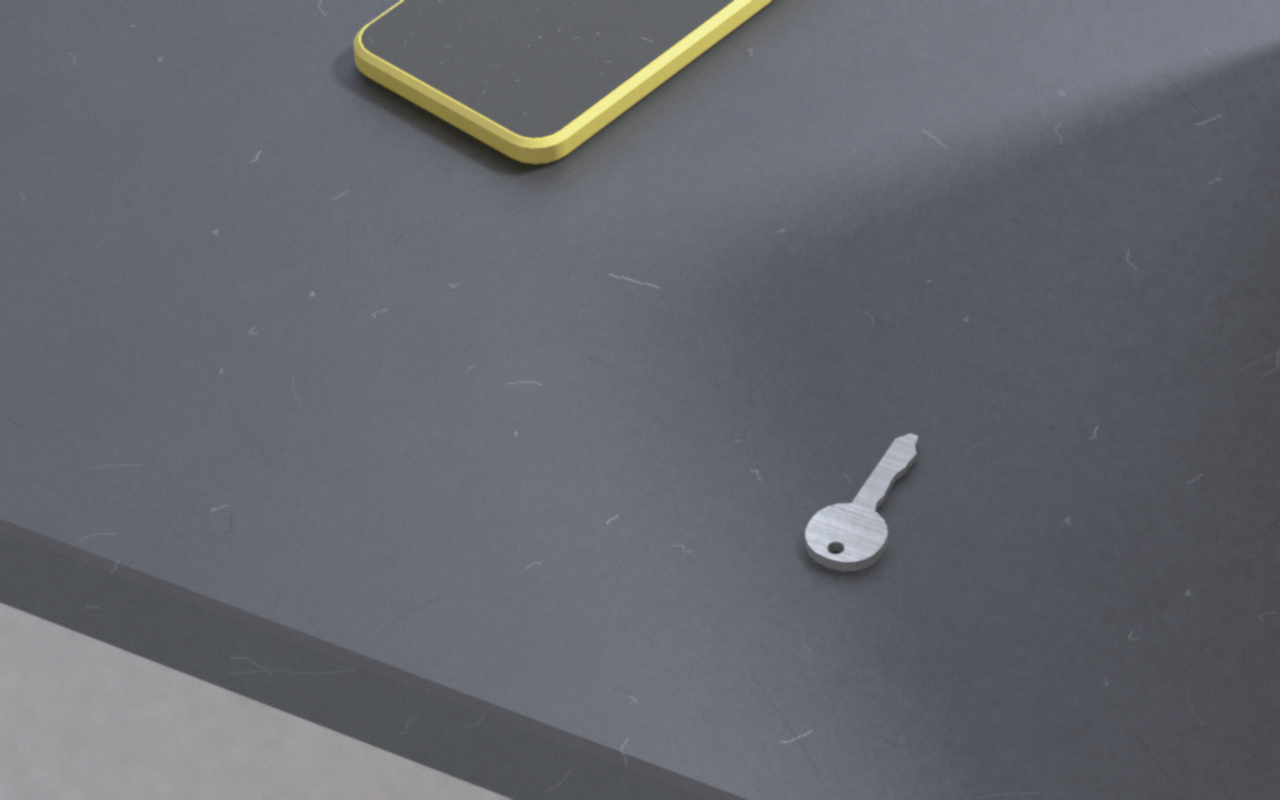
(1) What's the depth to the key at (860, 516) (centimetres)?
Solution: approximately 97.9 centimeters
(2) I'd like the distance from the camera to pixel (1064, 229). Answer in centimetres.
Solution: approximately 105.1 centimeters
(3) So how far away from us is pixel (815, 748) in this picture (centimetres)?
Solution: approximately 93.3 centimeters
